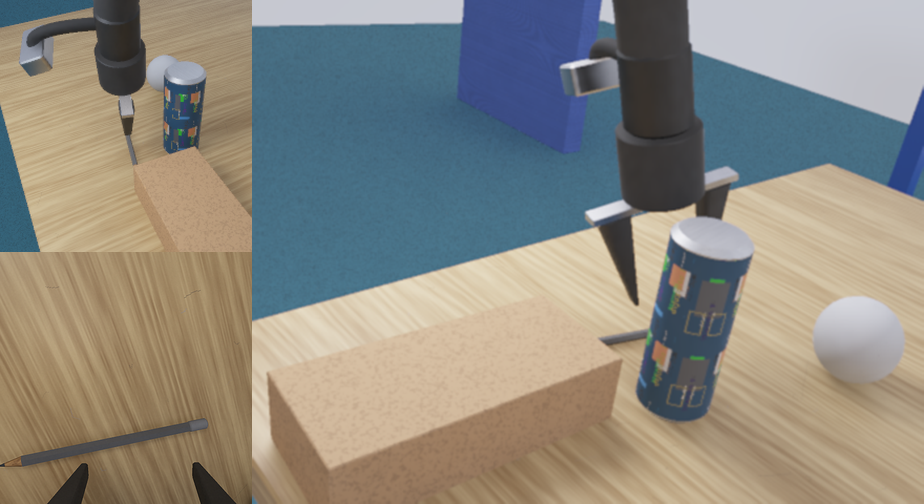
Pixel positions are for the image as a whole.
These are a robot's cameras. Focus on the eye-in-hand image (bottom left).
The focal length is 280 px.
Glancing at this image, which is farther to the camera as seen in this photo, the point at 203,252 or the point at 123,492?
the point at 123,492

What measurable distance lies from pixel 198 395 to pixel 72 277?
11.5 cm

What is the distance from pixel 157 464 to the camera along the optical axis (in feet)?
0.677

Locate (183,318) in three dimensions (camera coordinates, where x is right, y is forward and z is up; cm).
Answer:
(3.7, 18.1, 3.9)

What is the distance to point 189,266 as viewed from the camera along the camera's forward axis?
0.173m

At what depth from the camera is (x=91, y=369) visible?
17.6 centimetres

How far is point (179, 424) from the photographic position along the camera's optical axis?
0.646ft

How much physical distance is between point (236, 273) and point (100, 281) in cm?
8.9

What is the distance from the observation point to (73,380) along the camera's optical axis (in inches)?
6.89

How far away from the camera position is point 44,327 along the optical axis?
16.3cm

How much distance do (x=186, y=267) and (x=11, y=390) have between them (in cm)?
13.0

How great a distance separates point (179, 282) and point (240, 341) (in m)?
0.062

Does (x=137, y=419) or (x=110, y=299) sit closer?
(x=110, y=299)

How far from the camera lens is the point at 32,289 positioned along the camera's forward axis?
0.512 ft

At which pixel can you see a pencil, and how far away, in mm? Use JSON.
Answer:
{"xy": [106, 443], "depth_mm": 184}

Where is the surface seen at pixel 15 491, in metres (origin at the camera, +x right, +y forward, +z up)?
(-0.073, 0.185, -0.074)

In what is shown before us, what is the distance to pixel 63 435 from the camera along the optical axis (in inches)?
7.21

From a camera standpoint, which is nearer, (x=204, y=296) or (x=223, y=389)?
(x=204, y=296)
